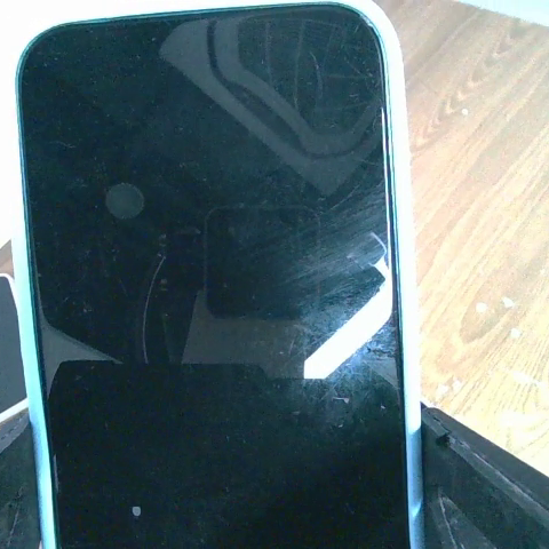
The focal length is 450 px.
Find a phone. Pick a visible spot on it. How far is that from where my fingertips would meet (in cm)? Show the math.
Where the fingertips would meet: at (231, 440), depth ≈ 9.5 cm
Phone: at (215, 268), depth ≈ 8.5 cm
Ahead = object depth - fingertip depth = 8.5 - 9.5 = -1.0 cm
Right of the fingertips ≈ -0.3 cm
Down from the fingertips ≈ -3.6 cm
Distance = √(ahead² + right² + down²) = √((-1.0)² + (-0.3)² + (-3.6)²) = 3.7 cm
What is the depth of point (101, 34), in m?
0.083
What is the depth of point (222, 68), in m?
0.084
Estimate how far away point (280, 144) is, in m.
0.085
